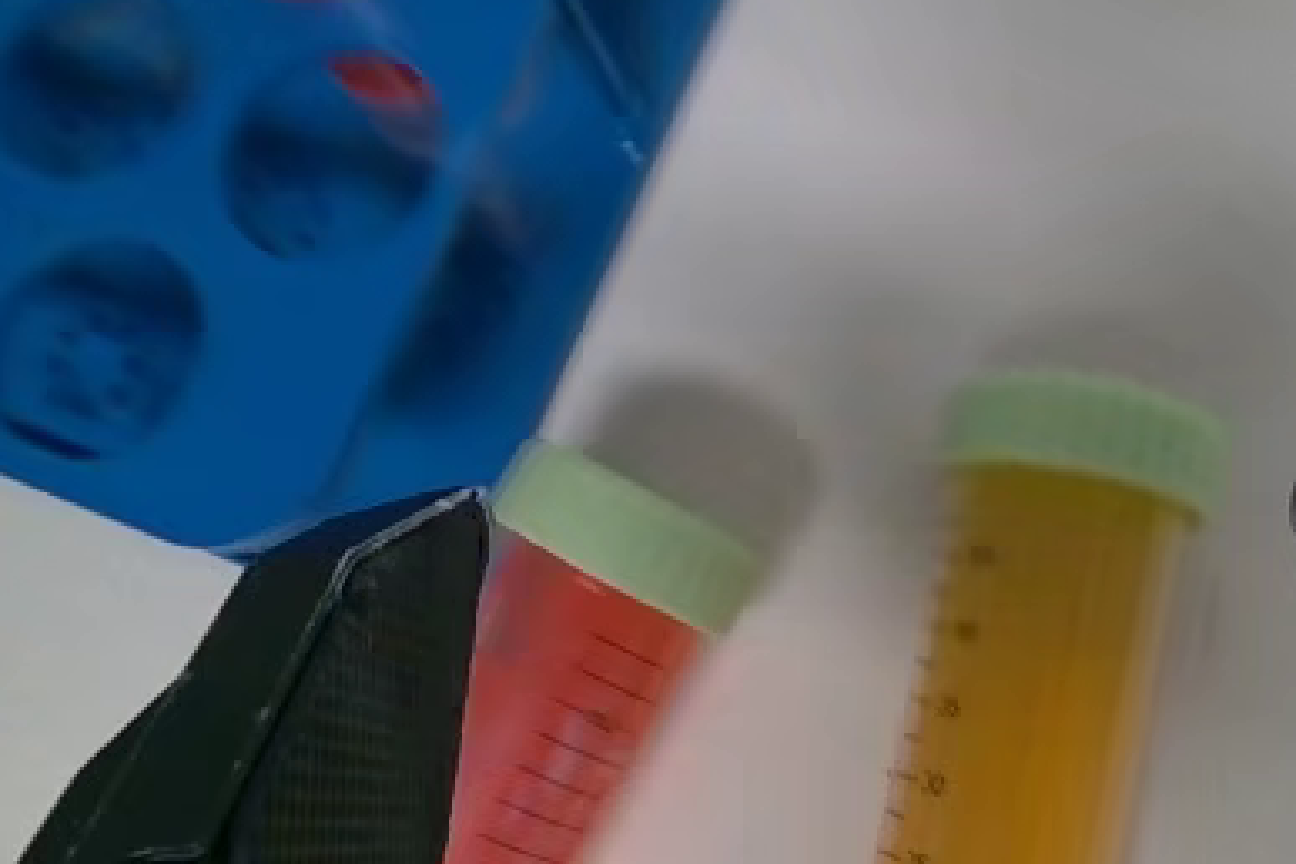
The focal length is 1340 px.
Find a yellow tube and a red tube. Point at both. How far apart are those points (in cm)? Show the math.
Yellow tube: at (1026, 708), depth: about 15.0 cm
Red tube: at (560, 694), depth: about 16.0 cm
Gap across the image: about 5.4 cm
Depth gap = 16.0 - 15.0 = 1.0 cm
Straight-line distance = sqrt(gap across the image^2 + depth gap^2) = sqrt(5.4^2 + 1.0^2) = 5.5 cm
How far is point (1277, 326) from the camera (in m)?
0.176
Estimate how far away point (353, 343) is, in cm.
15.2
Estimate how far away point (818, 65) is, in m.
0.195
